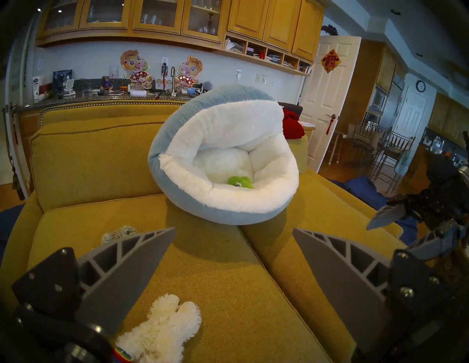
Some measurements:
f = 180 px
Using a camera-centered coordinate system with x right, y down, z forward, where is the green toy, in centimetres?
(2.8, 0.3, 51.3)
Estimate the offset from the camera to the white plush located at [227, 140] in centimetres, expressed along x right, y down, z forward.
(-1.8, -11.1, 48.4)
